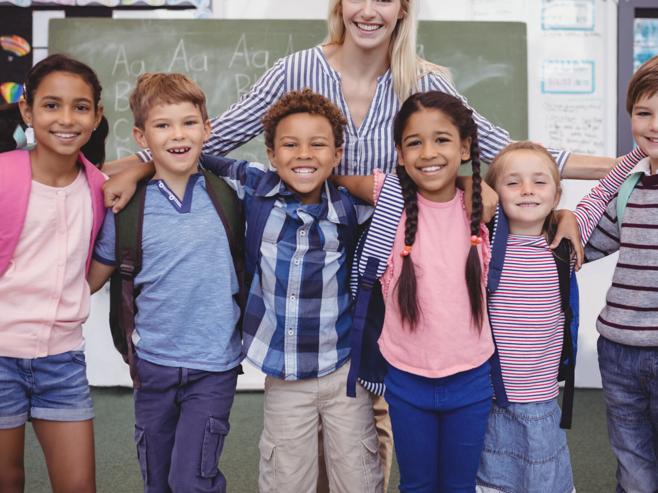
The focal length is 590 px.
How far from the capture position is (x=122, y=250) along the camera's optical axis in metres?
1.39

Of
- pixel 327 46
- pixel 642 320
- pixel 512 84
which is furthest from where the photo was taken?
pixel 512 84

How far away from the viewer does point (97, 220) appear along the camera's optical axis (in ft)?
4.61

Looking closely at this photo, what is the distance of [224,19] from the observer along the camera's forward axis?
3.19m

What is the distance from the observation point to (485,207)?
1.34 m

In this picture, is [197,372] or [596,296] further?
[596,296]

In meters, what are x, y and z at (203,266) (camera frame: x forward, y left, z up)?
(1.39, 0.29, -0.05)

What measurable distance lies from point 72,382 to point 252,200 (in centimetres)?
58

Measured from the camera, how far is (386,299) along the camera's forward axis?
1.37 metres

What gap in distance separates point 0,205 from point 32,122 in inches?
8.6

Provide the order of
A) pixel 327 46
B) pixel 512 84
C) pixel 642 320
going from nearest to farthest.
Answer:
pixel 642 320 < pixel 327 46 < pixel 512 84

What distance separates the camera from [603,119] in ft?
10.6

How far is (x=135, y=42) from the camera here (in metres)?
3.20

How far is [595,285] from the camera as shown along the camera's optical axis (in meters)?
3.30

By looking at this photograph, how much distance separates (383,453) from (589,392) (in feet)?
6.83

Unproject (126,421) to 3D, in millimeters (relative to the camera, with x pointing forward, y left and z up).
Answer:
(2899, 966, -835)

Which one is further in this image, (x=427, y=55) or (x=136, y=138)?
(x=427, y=55)

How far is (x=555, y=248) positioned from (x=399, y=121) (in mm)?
476

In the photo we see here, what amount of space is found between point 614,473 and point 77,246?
2.10m

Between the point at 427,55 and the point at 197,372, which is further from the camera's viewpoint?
the point at 427,55

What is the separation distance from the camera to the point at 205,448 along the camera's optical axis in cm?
135

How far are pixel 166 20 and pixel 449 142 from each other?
2409mm

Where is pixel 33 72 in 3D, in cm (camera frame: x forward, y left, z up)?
(139, 68, 40)
